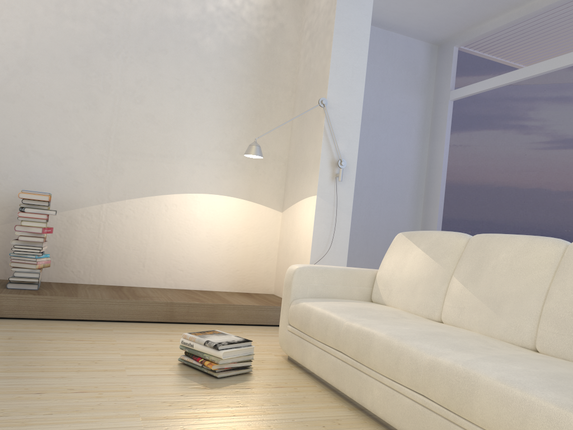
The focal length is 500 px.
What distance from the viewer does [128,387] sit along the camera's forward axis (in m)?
2.19

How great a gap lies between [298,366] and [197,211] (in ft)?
6.63

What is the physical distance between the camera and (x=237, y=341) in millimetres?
2587

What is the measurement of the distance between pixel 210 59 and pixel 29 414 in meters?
3.42

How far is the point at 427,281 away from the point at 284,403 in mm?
1056

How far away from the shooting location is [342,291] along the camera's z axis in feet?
10.2

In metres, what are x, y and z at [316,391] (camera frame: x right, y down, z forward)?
(0.15, 0.86, 2.41)

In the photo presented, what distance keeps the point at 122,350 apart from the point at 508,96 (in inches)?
352

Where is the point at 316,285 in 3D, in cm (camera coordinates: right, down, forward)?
(18, 43, 305)

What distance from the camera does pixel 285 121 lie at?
4756 mm

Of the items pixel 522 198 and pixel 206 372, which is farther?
pixel 522 198

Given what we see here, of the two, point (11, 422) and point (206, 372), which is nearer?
point (11, 422)

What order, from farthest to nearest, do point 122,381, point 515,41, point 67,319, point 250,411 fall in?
1. point 515,41
2. point 67,319
3. point 122,381
4. point 250,411

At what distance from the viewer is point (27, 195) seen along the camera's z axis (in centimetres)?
350

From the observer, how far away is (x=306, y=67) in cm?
459

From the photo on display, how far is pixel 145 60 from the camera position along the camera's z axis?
13.9 ft

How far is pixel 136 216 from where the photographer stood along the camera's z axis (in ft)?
13.9

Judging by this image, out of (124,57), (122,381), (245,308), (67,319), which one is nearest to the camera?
(122,381)

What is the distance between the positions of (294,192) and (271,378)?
2.25 m

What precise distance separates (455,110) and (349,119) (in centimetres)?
645

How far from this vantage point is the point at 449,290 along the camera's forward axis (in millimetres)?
2575

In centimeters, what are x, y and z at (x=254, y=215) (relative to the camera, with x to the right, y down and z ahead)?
(-30, 0, 464)

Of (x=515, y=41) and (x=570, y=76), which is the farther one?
(x=570, y=76)
